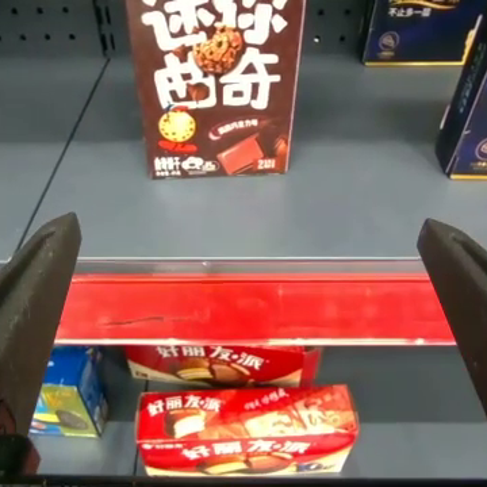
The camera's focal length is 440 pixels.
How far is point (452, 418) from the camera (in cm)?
59.1
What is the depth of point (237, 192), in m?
0.279
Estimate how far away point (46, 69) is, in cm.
41.9
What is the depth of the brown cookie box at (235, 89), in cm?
25.2
